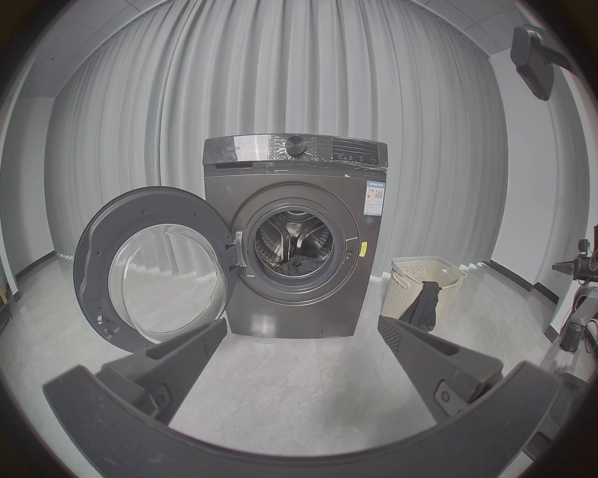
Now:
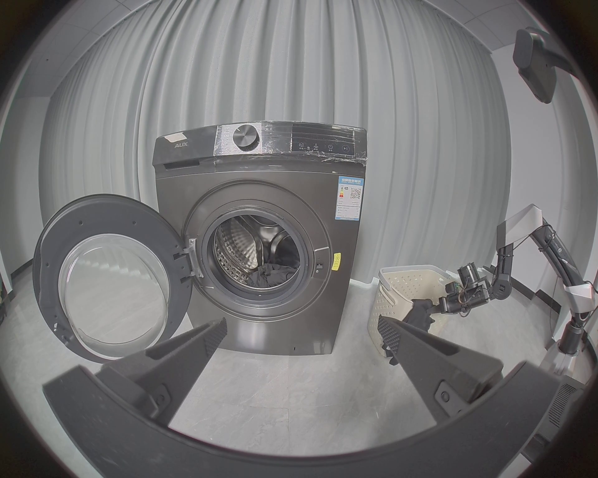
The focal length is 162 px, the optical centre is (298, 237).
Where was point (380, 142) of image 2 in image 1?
[388, 148]
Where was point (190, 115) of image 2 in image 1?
[212, 119]
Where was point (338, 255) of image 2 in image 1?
[365, 244]
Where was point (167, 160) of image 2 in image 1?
[219, 160]
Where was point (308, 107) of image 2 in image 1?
[325, 116]
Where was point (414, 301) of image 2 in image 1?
[424, 283]
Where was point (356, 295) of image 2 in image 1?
[370, 285]
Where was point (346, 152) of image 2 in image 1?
[373, 162]
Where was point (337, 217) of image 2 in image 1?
[365, 213]
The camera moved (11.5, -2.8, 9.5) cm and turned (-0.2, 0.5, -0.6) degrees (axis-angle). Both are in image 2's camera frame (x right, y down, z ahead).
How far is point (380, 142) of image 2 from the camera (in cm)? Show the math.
Match in image 1: (388, 148)
Lens distortion: too large to triangulate
Depth ≈ 84.9 cm
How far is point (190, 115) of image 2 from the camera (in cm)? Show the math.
Match in image 1: (212, 119)
Lens distortion: too large to triangulate
Depth ≈ 70.9 cm
